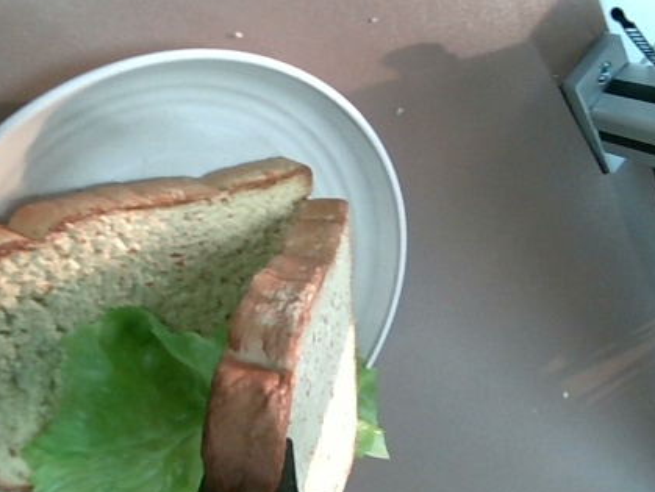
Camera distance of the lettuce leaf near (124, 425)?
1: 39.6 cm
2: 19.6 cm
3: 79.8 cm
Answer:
2
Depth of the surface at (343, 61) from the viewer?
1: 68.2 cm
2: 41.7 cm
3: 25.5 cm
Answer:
3
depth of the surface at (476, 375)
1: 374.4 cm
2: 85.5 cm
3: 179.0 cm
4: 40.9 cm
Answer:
4
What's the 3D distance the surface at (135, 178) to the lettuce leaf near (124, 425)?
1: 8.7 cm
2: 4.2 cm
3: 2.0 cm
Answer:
1
